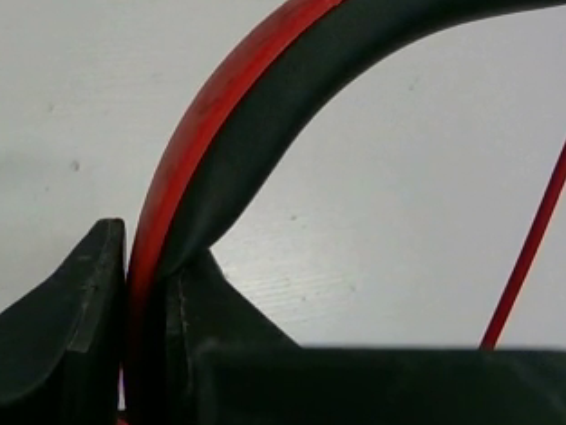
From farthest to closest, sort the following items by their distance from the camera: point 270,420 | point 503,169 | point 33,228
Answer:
point 503,169 > point 33,228 > point 270,420

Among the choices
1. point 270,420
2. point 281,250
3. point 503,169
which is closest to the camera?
point 270,420

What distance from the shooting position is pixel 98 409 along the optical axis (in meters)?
0.093

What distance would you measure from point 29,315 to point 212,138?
0.039 metres

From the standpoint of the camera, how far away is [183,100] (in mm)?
534

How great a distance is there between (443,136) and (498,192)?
0.232 feet

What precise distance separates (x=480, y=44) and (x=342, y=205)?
21.5cm

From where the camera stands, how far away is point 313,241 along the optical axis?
0.567 m

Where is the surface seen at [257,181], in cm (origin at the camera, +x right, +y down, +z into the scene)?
(-0.4, -0.5, 11.7)

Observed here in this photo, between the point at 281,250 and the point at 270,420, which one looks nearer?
the point at 270,420

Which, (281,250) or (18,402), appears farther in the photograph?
(281,250)

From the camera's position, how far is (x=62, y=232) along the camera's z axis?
483mm

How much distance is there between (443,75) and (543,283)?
0.659 ft

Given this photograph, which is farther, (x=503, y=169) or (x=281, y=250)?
(x=503, y=169)

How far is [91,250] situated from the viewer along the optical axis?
120 millimetres

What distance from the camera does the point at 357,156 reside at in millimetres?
594

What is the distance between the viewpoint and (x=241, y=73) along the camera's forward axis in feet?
0.359

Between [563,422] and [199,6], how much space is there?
1.802 ft

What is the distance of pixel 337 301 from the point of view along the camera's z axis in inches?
22.43

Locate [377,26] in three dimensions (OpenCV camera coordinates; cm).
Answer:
(1.5, -3.1, 11.7)

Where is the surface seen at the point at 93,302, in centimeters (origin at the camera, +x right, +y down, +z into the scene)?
(-2.6, 1.2, 9.6)

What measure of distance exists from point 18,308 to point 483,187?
59.0 centimetres

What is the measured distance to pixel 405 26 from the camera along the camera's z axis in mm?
120
